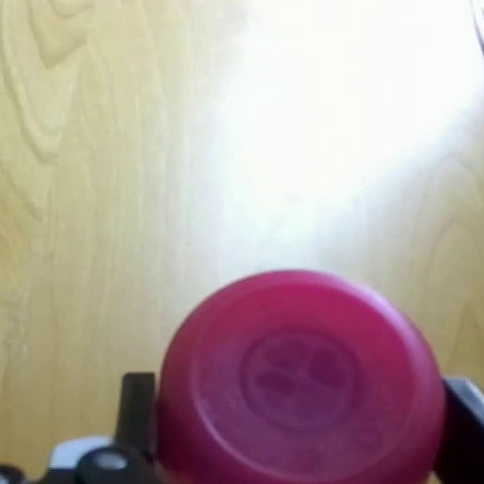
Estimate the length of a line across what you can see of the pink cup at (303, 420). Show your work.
Real span ≈ 5.8 cm
Edge pixels: (160, 374), (433, 463)
Span in pixels = √((433 - 160)² + (463 - 374)²) = 287 px
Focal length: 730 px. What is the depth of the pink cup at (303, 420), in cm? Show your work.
Depth = focal length · real span / span in pixels = 730 · 5.8 / 287 = 14.8 cm
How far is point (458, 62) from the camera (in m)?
0.497
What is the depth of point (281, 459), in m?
0.144
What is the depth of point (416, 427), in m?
0.147
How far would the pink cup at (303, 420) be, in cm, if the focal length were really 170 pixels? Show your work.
Depth = focal length · real span / span in pixels = 170 · 5.8 / 287 = 3.4 cm
